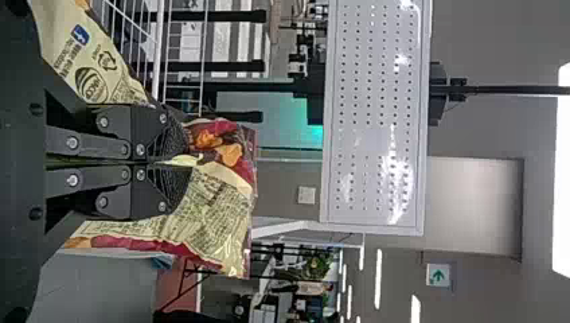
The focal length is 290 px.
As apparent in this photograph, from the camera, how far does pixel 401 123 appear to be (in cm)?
54.9

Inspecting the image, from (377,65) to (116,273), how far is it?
2052mm

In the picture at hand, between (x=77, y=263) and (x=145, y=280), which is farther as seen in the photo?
(x=145, y=280)

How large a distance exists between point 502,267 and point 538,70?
4.813 ft

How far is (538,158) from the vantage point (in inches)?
76.65

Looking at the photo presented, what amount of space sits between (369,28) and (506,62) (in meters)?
2.504

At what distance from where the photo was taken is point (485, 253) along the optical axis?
6.830ft

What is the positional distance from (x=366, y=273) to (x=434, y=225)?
1.399 meters

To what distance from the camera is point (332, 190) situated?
553 millimetres

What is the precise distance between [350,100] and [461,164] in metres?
1.957

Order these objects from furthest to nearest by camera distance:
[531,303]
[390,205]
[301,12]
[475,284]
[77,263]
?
1. [301,12]
2. [475,284]
3. [531,303]
4. [77,263]
5. [390,205]

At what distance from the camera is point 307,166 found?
2.249m

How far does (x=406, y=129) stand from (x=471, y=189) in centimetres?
193.8

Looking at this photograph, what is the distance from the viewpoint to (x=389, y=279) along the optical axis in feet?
10.535

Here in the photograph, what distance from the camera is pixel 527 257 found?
6.513 feet

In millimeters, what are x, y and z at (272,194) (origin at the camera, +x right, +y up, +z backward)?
(-133, -266, -2275)

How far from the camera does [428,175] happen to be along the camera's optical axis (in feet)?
7.066

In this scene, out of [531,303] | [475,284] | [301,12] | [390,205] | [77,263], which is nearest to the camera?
[390,205]

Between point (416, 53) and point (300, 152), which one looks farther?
point (300, 152)

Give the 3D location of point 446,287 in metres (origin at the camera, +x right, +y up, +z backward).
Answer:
(1.651, -1.331, -3.033)

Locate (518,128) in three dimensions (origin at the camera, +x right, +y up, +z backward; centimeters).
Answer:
(171.1, 23.7, -216.1)

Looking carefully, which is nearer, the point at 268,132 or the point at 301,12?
the point at 268,132

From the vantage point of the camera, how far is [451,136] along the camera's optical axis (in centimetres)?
303.6
